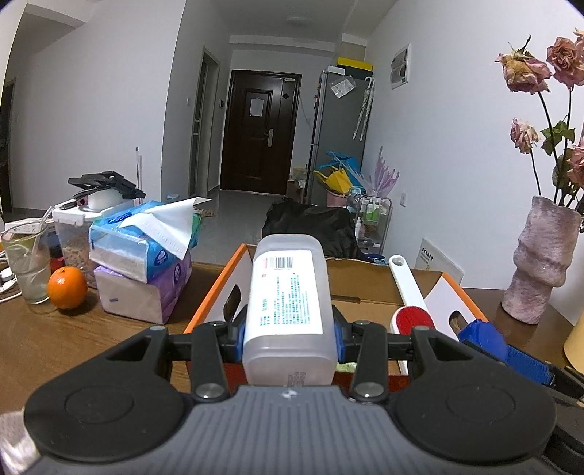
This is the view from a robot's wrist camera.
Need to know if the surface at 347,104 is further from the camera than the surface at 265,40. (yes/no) no
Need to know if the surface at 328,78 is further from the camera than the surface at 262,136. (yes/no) no
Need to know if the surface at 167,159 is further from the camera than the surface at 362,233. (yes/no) yes
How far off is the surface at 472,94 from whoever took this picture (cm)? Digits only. 90
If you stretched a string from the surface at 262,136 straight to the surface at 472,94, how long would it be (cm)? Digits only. 374
